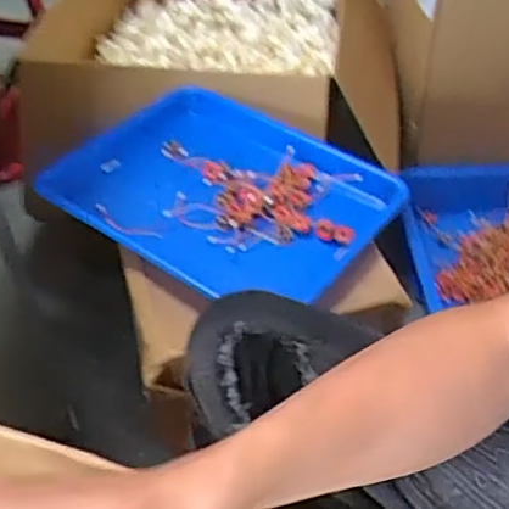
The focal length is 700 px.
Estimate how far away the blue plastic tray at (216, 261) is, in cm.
77.0
